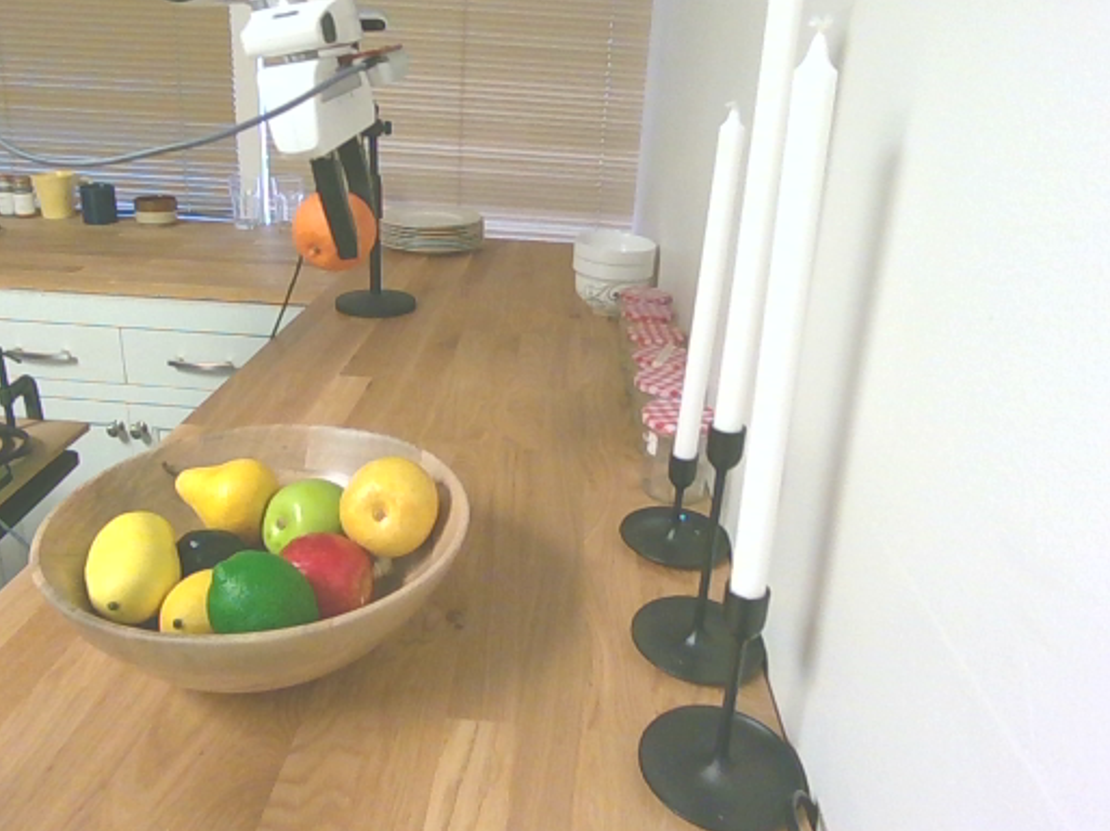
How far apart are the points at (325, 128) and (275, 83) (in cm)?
5.0
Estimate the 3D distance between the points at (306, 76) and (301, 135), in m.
0.045
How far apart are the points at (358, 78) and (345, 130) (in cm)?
9.4
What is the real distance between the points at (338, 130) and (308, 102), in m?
0.056
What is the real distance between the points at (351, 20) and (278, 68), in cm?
8.9
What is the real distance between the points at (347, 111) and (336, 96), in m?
0.026
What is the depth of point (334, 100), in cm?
70.8
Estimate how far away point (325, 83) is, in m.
0.698
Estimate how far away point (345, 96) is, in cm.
74.0
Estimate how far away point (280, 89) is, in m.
0.656
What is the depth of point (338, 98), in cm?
72.1
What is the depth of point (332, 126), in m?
0.694
